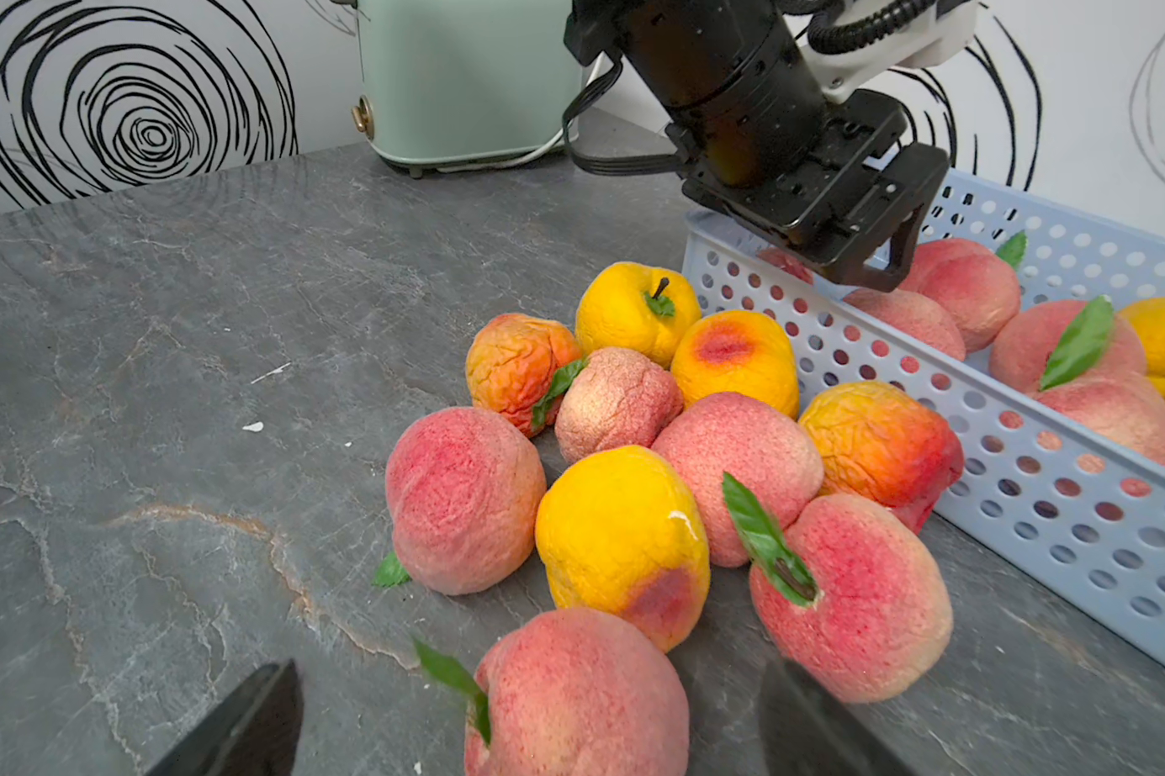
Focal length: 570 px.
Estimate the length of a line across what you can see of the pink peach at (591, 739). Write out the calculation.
Real size ≈ 6.8 cm
Opposite edges: (465, 739), (689, 739)
Size in the image = 689 − 465 = 224 px
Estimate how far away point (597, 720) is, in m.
0.155
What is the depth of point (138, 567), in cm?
25.5
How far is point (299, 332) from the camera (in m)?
0.387
